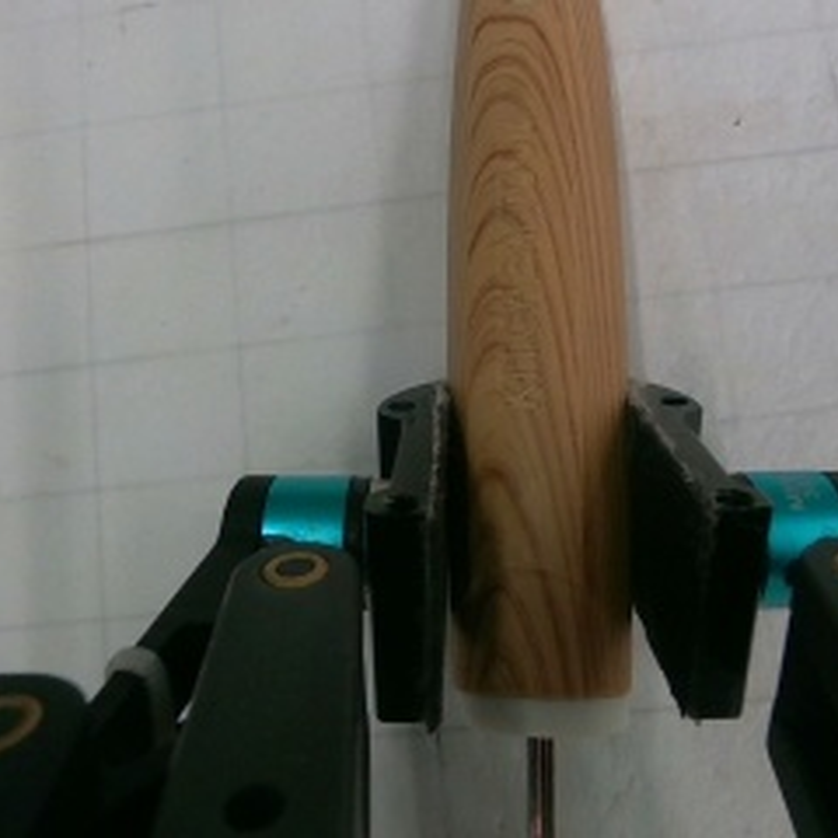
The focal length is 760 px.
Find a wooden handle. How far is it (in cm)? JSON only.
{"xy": [539, 364], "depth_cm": 8.2}
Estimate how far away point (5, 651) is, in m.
0.11
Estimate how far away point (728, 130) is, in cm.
11.5
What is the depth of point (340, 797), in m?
0.05
